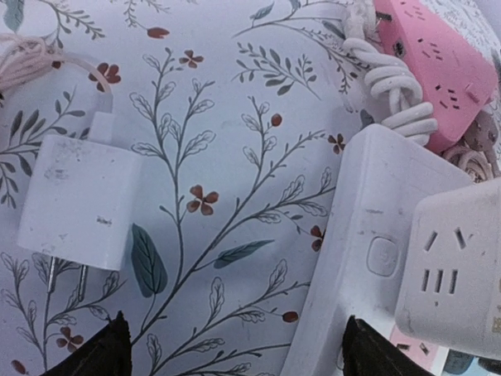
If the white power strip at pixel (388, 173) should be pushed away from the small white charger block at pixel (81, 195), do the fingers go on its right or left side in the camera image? left
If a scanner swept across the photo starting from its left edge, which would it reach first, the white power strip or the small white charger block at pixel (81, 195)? the small white charger block
